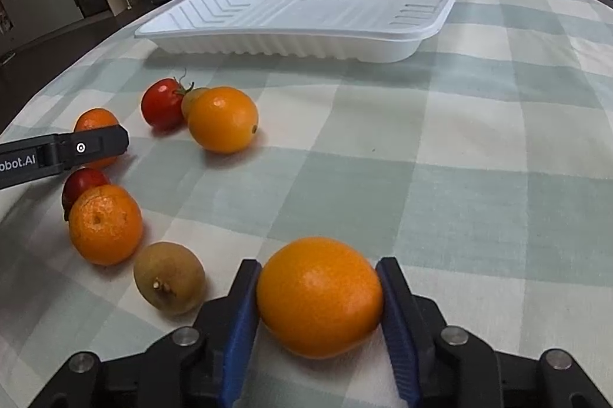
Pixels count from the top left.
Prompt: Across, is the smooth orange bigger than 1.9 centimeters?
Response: Yes.

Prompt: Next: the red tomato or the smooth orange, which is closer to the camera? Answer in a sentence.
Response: In the comparison between the red tomato and the smooth orange, the closer to the camera is the smooth orange.

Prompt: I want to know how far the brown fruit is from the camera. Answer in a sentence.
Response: From the viewpoint of this photo, the brown fruit is 11.9 centimeters away.

